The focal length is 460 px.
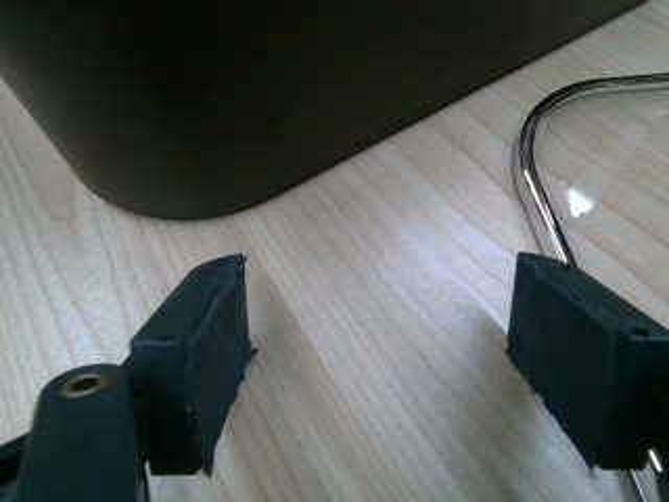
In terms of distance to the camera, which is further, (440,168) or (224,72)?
(440,168)

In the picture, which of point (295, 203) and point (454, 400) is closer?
point (454, 400)

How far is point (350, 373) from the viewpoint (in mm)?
102

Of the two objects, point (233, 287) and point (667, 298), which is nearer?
point (233, 287)

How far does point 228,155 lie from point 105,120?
26mm

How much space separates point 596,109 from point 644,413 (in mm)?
115

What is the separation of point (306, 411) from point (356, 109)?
7.5 cm

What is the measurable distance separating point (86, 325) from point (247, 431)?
0.155ft

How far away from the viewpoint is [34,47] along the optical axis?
0.262ft

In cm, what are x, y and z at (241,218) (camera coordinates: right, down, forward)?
(-2.5, -0.9, 12.4)

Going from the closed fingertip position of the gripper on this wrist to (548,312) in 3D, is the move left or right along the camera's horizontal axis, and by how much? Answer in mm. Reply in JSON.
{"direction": "right", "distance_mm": 25}

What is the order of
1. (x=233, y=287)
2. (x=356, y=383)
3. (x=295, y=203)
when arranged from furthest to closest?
(x=295, y=203) > (x=356, y=383) > (x=233, y=287)

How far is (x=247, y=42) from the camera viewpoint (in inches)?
3.38

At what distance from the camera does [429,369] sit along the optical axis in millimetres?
102

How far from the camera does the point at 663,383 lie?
0.196 ft

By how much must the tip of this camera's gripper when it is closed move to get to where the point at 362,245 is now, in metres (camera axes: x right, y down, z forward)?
(-0.003, -0.008, 0.007)

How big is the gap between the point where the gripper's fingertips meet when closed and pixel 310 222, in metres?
0.025

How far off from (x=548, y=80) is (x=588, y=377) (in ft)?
0.395

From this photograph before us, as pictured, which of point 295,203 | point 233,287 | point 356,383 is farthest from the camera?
point 295,203

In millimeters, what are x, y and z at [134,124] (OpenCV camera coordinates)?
(-41, -26, 93)

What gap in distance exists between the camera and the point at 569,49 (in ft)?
0.527

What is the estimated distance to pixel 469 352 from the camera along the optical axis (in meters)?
0.104

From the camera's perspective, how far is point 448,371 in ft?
0.334

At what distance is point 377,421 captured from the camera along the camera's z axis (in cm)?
9.6

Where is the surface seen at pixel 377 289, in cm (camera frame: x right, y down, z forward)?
(1.1, 1.0, 11.2)

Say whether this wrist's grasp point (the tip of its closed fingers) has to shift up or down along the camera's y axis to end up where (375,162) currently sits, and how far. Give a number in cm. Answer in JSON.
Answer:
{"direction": "up", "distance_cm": 3.3}

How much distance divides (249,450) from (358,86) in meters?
0.087
